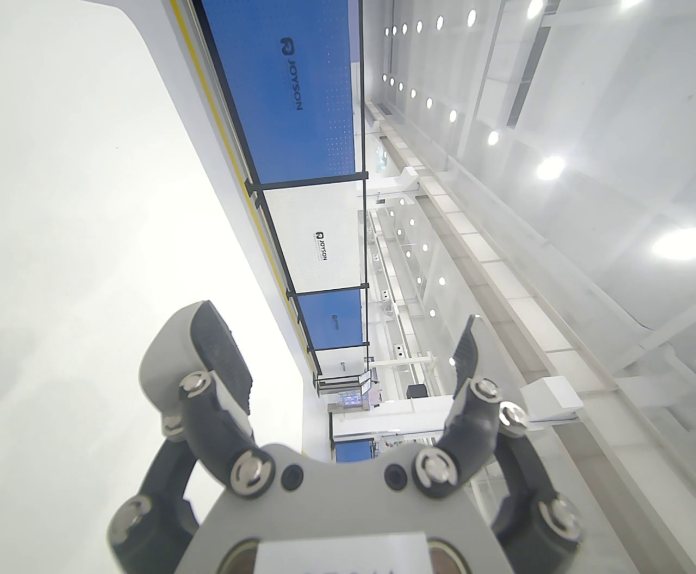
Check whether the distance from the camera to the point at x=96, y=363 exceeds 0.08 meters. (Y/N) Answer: Y
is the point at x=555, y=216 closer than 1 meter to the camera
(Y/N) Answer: N
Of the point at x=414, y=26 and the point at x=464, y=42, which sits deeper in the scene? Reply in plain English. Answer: Between the point at x=464, y=42 and the point at x=414, y=26, the one that lies farther from the camera is the point at x=414, y=26.
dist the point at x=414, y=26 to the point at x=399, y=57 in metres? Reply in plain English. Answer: The point at x=414, y=26 and the point at x=399, y=57 are 0.95 meters apart.
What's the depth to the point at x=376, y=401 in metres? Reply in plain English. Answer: The camera depth at the point at x=376, y=401 is 4.59 meters.
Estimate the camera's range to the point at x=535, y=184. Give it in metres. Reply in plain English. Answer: Looking through the camera, the point at x=535, y=184 is about 3.80 meters away.
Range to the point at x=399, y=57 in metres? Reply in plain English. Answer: The point at x=399, y=57 sits 6.64 meters from the camera.
